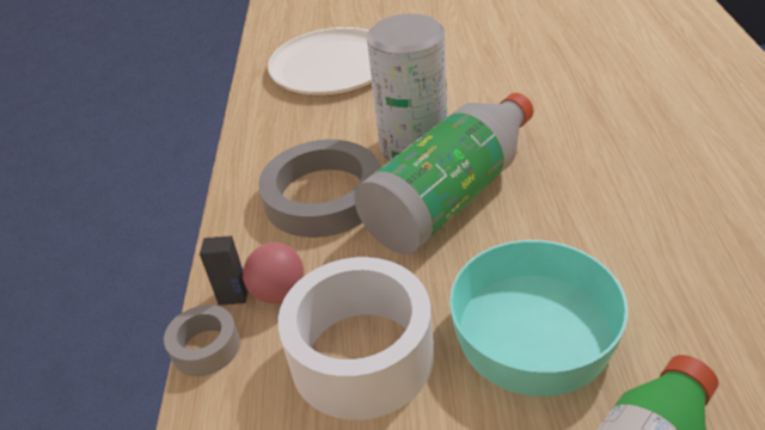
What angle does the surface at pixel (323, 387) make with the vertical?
0 deg
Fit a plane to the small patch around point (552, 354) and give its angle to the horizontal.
0 deg
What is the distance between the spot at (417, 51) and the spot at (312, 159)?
145 millimeters
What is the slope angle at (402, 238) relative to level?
90 deg
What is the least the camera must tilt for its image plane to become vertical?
41 deg
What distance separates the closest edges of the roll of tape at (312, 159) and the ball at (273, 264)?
41 millimeters
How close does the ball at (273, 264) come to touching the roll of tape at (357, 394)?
20 millimeters
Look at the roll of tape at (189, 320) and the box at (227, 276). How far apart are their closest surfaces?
15 millimeters
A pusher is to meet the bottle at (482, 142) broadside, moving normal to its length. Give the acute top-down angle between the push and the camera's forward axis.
49 deg
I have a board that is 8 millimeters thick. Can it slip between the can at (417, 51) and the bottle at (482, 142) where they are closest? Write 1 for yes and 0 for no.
0
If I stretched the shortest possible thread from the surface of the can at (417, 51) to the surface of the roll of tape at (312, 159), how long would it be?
18 millimeters
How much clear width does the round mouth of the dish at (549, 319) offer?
112 millimeters
